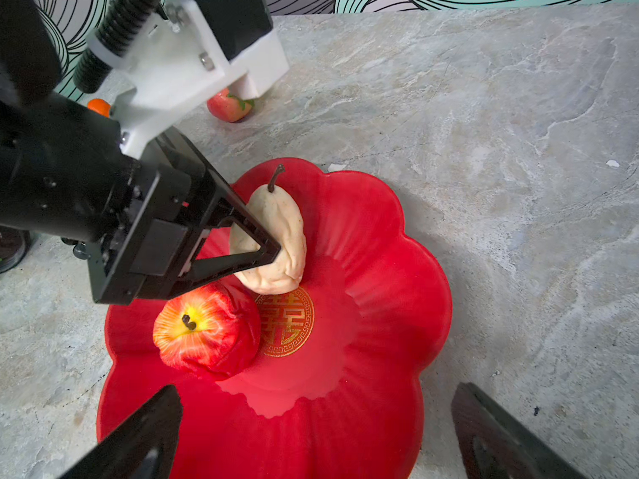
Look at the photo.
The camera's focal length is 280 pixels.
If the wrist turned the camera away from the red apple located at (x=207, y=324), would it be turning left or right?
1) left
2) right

2)

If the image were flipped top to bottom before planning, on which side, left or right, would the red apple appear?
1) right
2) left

2)

